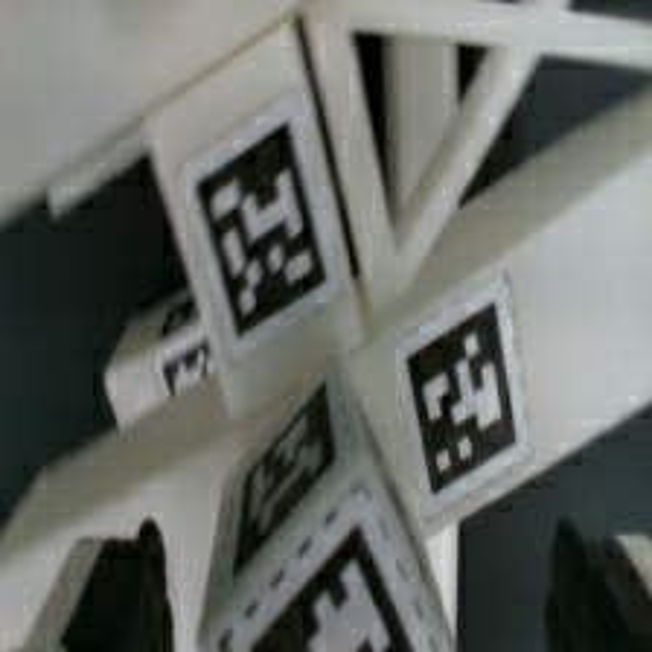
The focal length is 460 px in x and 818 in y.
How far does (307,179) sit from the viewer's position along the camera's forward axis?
91mm

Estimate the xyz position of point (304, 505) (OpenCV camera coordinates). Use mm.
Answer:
(-4, 16, 71)

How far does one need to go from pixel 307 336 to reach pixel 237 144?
0.085 ft

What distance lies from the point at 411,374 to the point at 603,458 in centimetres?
15.6

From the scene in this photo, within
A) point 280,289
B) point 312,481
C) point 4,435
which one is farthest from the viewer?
point 4,435

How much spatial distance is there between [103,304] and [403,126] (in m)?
0.129

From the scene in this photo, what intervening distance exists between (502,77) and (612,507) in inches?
6.65

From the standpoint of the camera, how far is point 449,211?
0.343ft

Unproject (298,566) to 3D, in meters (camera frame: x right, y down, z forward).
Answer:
(-0.005, 0.021, 0.069)

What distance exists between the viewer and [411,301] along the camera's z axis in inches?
3.97

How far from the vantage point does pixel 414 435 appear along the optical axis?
0.338ft

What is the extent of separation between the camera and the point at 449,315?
0.099m

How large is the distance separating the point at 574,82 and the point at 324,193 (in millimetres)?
141

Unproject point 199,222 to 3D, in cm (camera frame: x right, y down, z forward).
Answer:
(-2.6, -1.1, 9.1)

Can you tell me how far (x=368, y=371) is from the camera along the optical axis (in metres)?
0.099

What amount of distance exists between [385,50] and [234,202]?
9.5 centimetres

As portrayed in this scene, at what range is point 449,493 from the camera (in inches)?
4.19

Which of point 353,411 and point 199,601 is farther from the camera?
point 199,601

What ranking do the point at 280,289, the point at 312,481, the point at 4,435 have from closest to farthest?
the point at 312,481, the point at 280,289, the point at 4,435

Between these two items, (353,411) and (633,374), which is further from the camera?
(633,374)

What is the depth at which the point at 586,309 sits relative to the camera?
100 millimetres

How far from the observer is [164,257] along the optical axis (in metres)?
0.190

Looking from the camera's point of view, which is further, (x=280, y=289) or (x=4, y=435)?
(x=4, y=435)
